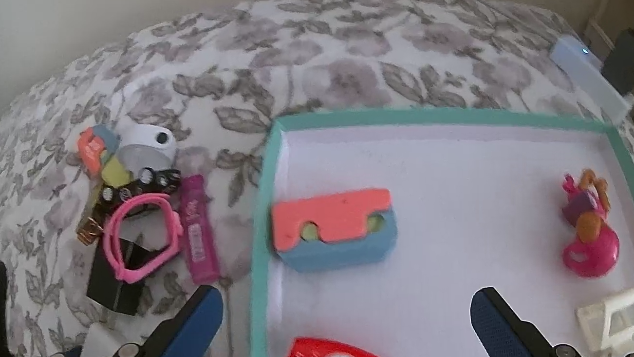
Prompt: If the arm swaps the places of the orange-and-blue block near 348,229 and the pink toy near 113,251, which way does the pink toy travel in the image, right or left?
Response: Right

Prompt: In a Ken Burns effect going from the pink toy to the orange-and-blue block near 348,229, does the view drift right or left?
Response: Right

